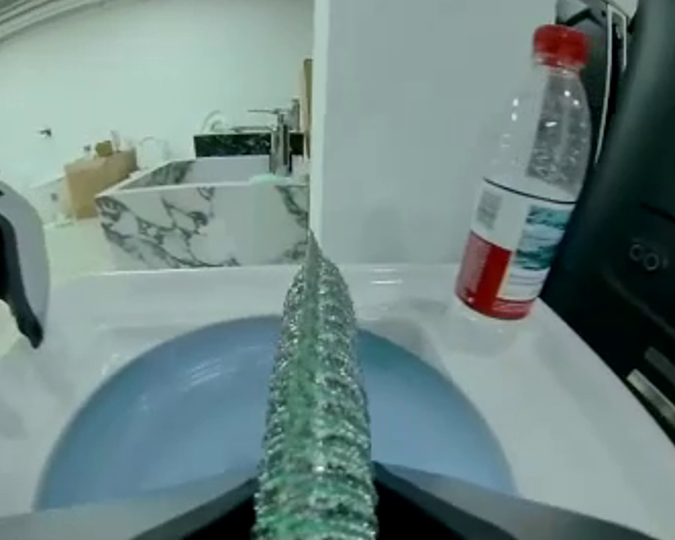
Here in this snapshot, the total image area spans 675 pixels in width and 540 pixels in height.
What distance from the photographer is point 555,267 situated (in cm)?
48.1

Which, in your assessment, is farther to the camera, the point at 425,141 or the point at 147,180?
the point at 147,180

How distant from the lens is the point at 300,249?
684 millimetres

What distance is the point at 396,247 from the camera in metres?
0.368

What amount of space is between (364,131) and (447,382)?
0.244 m

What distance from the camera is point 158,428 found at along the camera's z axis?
16.0 centimetres

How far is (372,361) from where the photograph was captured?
0.218 m

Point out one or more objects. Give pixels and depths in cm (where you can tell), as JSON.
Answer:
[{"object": "green scrubber", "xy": [317, 422]}, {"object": "water bottle", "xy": [525, 178]}, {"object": "blue plate", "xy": [141, 410], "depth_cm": 16.4}]

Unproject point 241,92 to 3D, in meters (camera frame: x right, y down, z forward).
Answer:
(-1.050, -2.016, 3.186)

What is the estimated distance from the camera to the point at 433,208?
0.349 meters

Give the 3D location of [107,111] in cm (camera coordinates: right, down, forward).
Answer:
(-274.4, -201.4, 304.2)

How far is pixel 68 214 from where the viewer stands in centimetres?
307.2

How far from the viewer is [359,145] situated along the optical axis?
307mm

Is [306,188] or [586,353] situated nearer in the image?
[586,353]

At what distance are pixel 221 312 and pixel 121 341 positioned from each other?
9.0cm

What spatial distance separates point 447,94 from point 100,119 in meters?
4.430

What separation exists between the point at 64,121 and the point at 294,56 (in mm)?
2981

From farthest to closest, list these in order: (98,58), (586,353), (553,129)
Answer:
(98,58) → (586,353) → (553,129)
